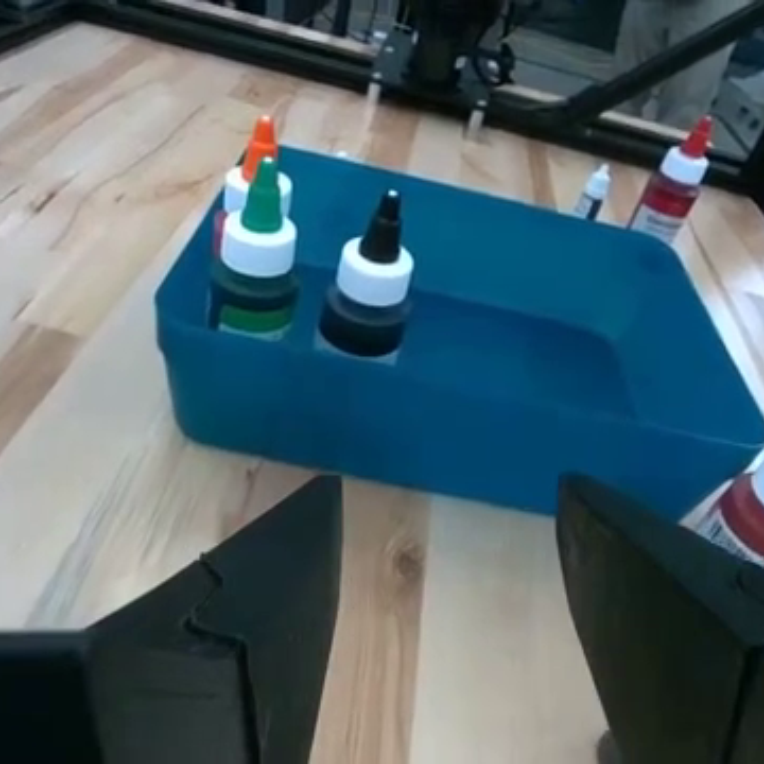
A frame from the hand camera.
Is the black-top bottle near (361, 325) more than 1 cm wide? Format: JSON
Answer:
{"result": true}
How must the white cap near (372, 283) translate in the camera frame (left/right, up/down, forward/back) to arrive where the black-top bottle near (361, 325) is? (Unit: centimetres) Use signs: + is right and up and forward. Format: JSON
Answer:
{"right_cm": -0.4, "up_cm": -1.5, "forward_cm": 0.7}
